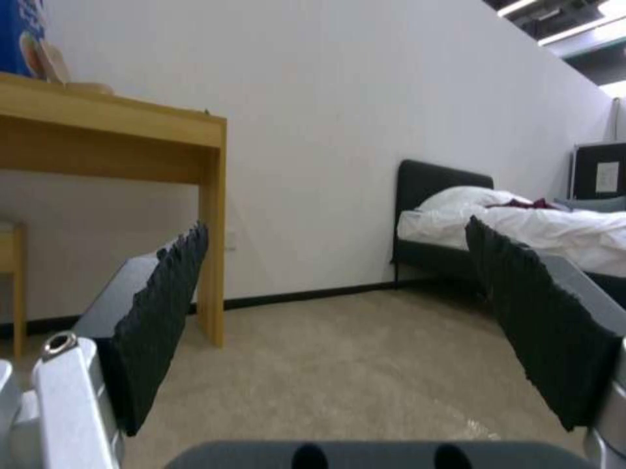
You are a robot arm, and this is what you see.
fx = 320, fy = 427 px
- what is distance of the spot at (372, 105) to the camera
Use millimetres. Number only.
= 2403
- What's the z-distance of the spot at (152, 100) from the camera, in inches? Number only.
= 63.6
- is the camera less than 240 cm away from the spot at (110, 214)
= yes
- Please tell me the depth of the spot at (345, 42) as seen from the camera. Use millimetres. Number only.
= 2245
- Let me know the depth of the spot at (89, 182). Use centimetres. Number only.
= 154.7
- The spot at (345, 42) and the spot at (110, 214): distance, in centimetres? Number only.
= 170.2
